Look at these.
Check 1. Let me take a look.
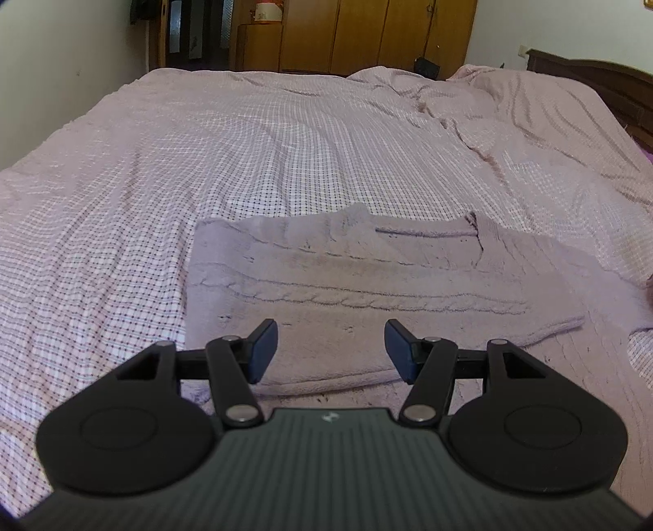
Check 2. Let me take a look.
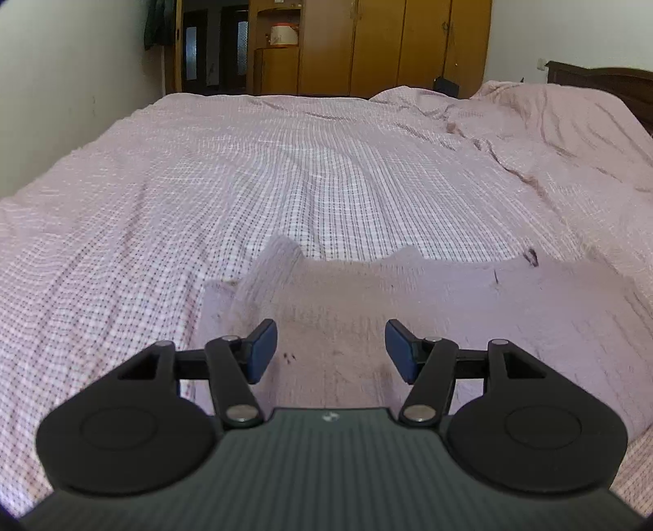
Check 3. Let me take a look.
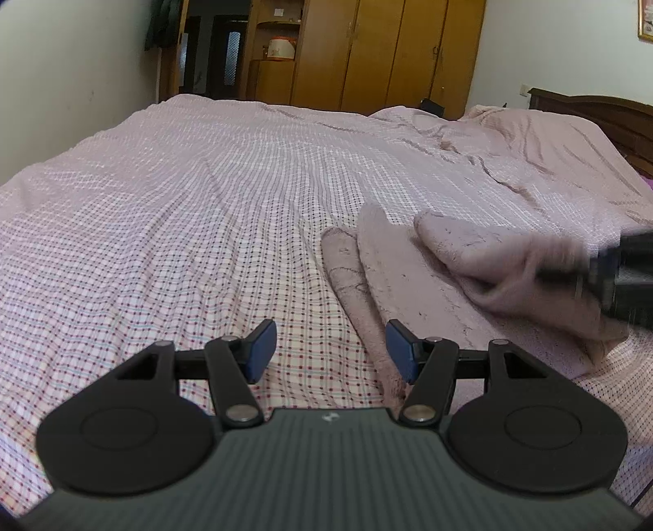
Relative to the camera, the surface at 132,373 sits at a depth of 70 mm.
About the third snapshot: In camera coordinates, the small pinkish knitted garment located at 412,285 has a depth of 243 mm.
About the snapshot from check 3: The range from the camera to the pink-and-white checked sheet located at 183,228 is 269 mm.
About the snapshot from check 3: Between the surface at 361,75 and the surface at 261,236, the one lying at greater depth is the surface at 361,75.
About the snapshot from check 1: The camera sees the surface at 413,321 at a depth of 240 mm.
